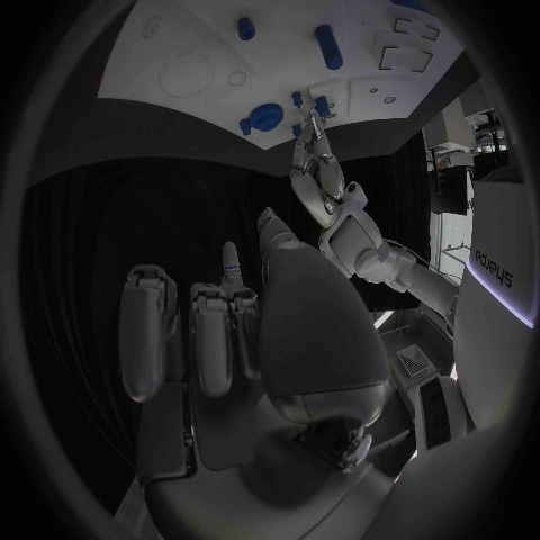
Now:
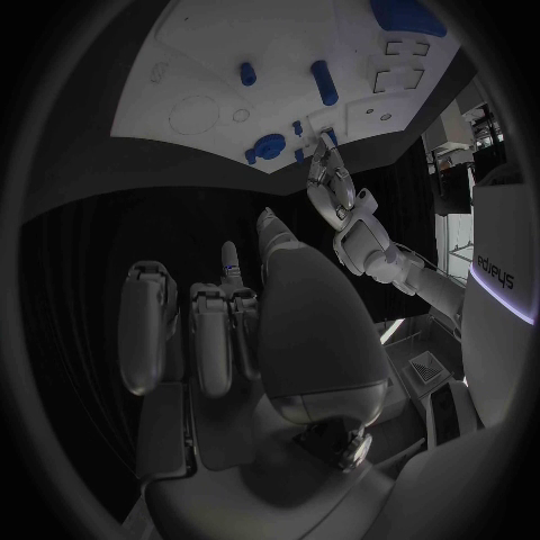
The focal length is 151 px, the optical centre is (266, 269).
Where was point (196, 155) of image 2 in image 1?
[187, 122]
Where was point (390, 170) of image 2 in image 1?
[389, 162]
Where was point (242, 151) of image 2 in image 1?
[237, 120]
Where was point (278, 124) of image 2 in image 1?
[276, 92]
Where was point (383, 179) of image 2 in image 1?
[380, 170]
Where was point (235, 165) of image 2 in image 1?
[229, 137]
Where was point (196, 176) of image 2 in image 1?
[187, 146]
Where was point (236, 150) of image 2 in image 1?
[231, 118]
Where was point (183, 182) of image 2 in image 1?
[174, 153]
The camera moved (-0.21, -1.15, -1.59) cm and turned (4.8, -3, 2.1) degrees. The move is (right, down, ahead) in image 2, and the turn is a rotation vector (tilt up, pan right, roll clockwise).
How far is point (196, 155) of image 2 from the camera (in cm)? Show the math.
Match in image 1: (187, 122)
Lens distortion: too large to triangulate
Depth by eye: about 21.8 cm
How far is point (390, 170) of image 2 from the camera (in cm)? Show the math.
Match in image 1: (389, 162)
Lens distortion: too large to triangulate
Depth by eye: about 102.1 cm
